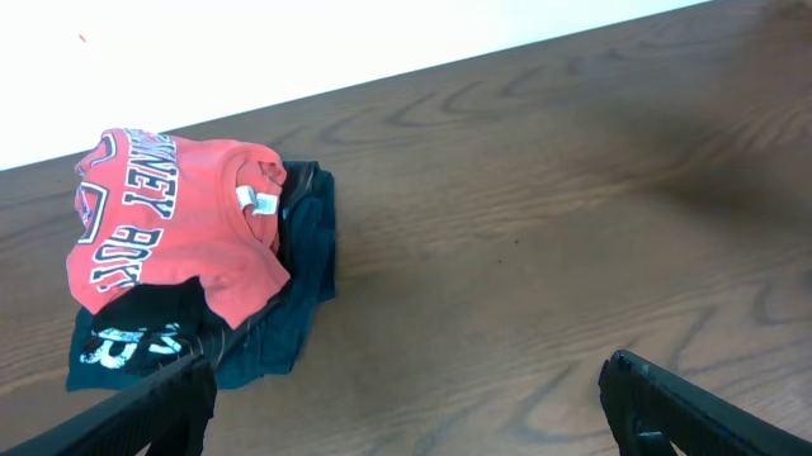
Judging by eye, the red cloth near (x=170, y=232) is 16 in from the camera.
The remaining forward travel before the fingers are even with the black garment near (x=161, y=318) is 10 in.
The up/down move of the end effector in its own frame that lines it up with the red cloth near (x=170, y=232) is 4 in down.
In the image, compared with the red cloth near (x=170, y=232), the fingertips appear lower.
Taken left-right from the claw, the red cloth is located 9 in to the left.
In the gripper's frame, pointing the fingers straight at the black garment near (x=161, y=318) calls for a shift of 10 in to the left and 8 in down.
